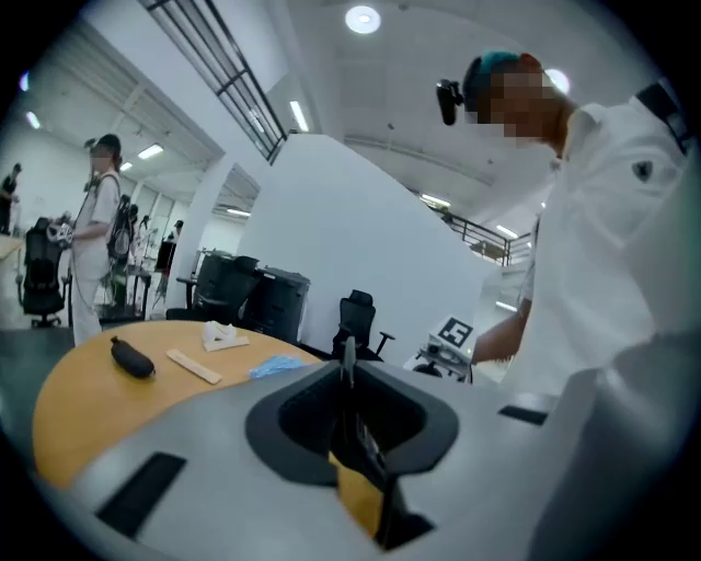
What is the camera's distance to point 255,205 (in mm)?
2496

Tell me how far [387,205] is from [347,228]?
2.256 feet

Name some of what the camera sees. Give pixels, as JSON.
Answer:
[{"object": "calculator", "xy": [354, 433]}]

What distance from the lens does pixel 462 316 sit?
7.018 ft

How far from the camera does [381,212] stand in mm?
2292

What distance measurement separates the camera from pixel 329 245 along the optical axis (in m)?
2.327

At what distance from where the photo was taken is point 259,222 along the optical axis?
2.461m

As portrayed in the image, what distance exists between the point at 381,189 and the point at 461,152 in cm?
386.1

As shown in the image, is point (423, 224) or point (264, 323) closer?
point (264, 323)

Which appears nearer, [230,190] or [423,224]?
[423,224]

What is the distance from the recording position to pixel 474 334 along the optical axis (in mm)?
251

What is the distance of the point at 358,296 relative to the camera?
2.149 m

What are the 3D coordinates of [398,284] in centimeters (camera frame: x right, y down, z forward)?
(69.0, 6.5, 222.8)

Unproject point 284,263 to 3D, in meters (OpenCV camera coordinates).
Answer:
(-0.958, -0.242, 2.369)

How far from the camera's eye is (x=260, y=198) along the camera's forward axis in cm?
249.6

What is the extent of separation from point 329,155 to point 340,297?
7.855 ft

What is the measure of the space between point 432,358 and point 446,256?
2.362 meters

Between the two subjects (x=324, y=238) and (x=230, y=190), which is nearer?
(x=324, y=238)
